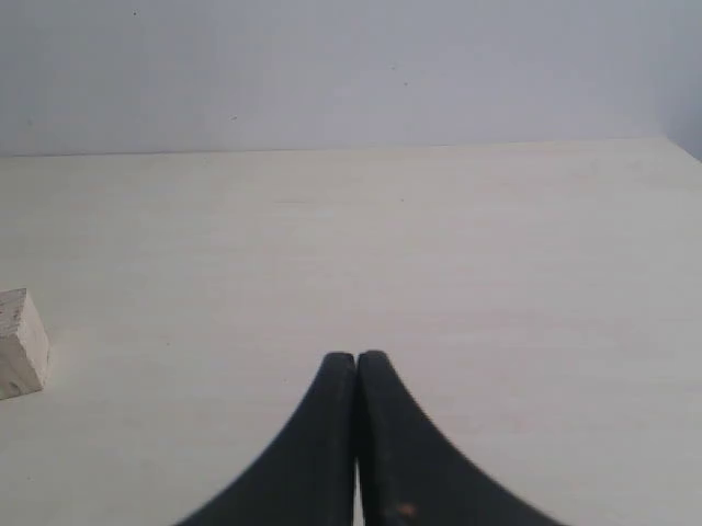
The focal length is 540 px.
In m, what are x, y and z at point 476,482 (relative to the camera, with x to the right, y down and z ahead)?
(0.016, 0.030, 0.069)

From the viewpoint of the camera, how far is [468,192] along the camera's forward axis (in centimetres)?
58.0

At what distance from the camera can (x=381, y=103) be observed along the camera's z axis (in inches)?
25.96

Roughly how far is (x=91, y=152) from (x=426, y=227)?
0.438 metres

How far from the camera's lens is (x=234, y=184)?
60.5cm

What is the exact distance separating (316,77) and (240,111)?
0.333 feet

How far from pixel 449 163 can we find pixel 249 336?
1.153 feet

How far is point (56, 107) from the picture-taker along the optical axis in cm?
64.8

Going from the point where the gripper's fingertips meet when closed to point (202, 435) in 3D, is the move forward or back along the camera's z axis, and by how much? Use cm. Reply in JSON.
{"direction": "forward", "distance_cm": 20.3}

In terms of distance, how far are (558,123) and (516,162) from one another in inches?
3.80

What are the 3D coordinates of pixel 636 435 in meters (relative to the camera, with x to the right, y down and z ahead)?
(0.166, 0.112, 0.315)

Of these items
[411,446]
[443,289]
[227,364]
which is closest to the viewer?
[411,446]

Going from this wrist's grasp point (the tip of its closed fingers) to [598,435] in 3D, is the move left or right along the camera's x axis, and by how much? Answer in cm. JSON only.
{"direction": "right", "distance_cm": 14.3}

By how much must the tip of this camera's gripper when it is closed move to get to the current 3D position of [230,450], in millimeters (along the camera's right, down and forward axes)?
(-70, 87, 194)

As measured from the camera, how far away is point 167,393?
351 mm

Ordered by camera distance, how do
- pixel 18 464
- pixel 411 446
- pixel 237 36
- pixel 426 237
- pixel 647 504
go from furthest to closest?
pixel 237 36 > pixel 426 237 > pixel 18 464 > pixel 647 504 > pixel 411 446

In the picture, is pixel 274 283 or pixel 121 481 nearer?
pixel 121 481

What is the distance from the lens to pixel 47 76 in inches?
24.67

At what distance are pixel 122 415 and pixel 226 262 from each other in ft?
0.548

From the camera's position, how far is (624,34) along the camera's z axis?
62.6 centimetres

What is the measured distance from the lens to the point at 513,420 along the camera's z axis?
32.6 cm

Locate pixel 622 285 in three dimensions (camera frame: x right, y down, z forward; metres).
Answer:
(0.219, 0.035, 0.436)

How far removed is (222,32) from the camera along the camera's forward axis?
60.8 cm

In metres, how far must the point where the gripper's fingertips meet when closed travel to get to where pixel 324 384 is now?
0.024

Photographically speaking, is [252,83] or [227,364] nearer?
[227,364]

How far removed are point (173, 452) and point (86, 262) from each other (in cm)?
23.3
